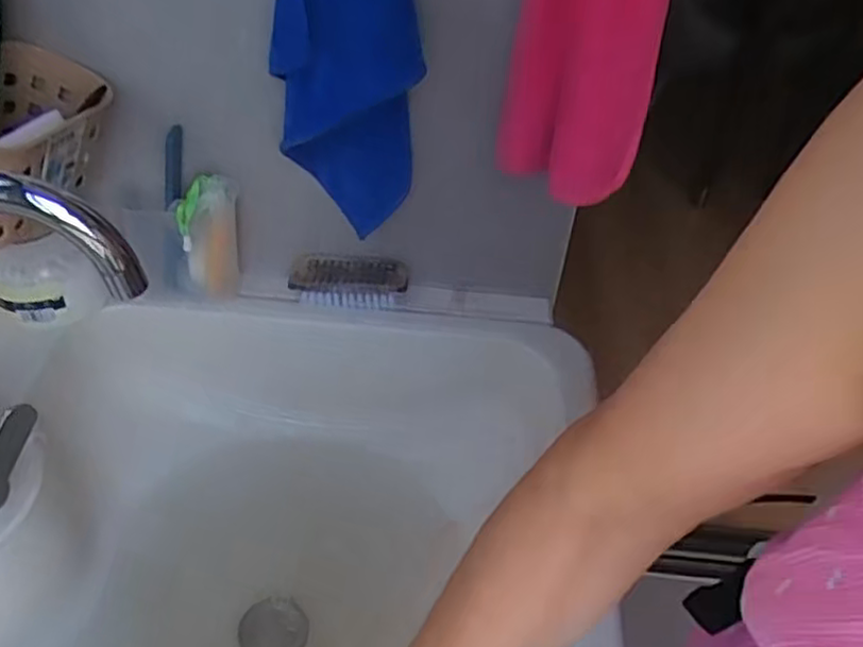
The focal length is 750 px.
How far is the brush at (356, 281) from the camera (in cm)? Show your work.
Edges: (288, 276), (408, 285)
Real span across the line of sight ≈ 13.3 cm
Span in the image = √((408 − 288)² + (285 − 276)²) = 120 px
Depth = focal length × real span / span in the image = 750 × 13.3 / 120 = 83.1 cm
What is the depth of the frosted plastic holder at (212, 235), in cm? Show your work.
Edges: (204, 174), (210, 296)
Real span across the line of sight ≈ 12.7 cm
Span in the image = √((210 − 204)² + (296 − 174)²) = 122 px
Depth = focal length × real span / span in the image = 750 × 12.7 / 122 = 78.1 cm
